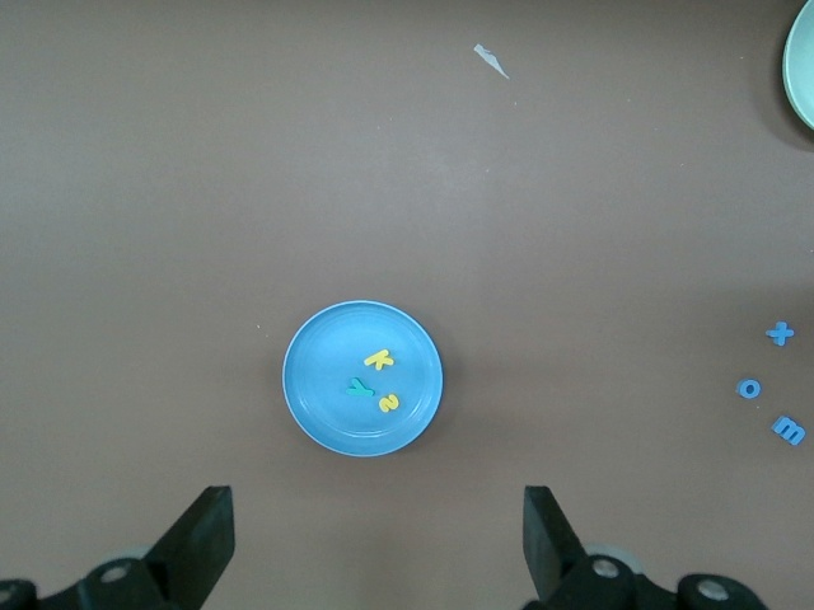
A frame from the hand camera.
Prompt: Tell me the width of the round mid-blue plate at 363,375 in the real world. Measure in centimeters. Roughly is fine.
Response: Approximately 20 centimeters.

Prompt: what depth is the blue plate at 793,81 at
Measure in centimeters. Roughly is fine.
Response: Approximately 56 centimeters.

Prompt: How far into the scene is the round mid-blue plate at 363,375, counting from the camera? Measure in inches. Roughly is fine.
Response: Approximately 25 inches.

